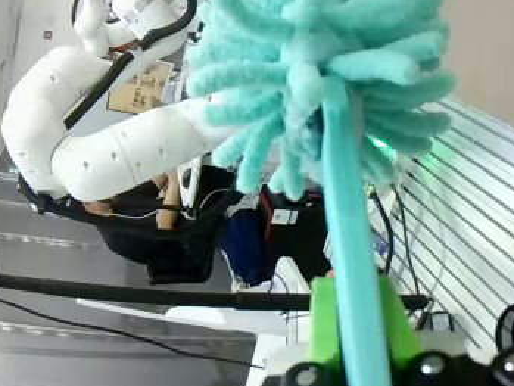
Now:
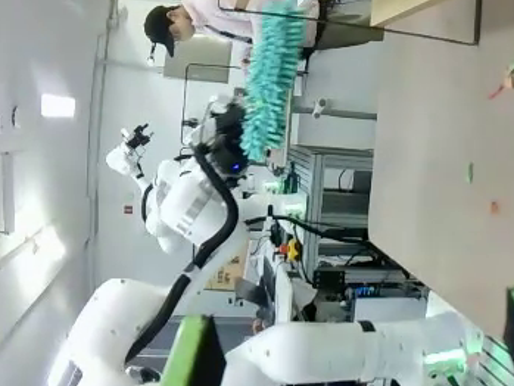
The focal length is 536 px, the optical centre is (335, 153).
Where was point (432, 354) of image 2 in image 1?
hidden
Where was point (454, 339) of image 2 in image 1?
hidden
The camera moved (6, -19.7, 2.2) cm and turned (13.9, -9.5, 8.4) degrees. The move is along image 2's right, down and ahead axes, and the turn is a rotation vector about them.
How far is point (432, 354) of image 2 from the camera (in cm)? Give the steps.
In image 1: hidden, so can't triangulate
Depth ≈ 89.4 cm
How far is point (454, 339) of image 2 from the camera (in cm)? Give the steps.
In image 1: hidden, so can't triangulate
Depth ≈ 90.7 cm
